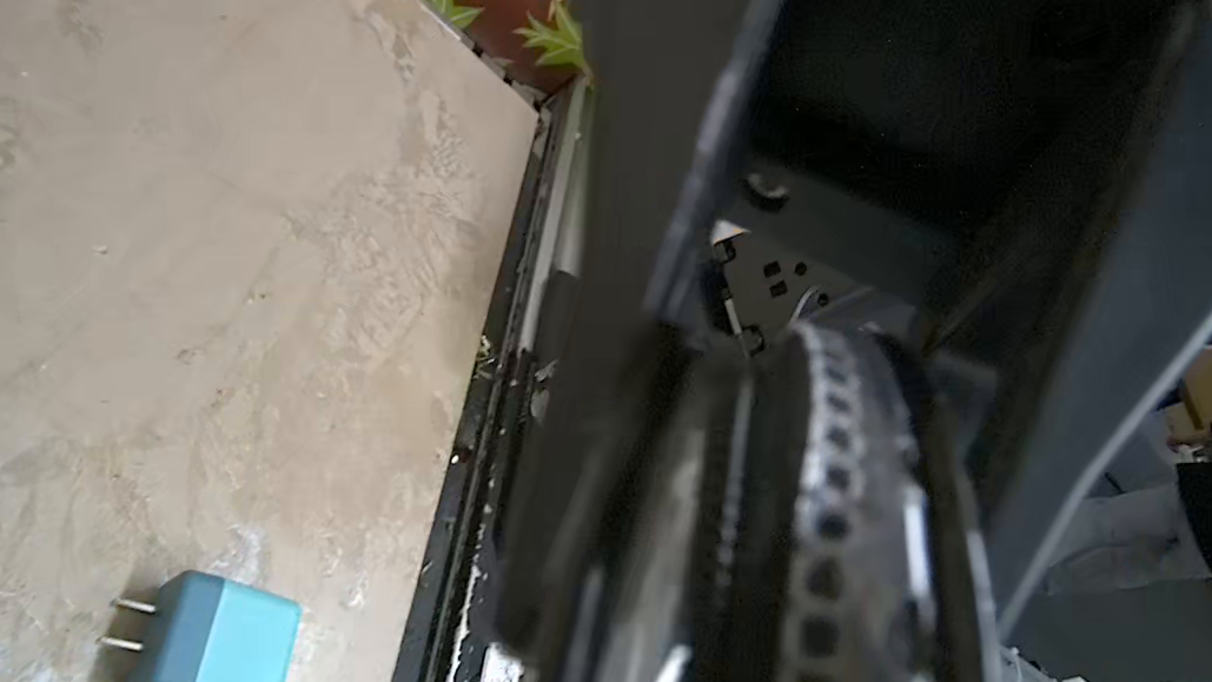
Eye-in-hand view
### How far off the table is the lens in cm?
34.4 centimetres

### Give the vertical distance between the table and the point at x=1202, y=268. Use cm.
34.4 centimetres

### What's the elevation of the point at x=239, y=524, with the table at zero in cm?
0.0 centimetres

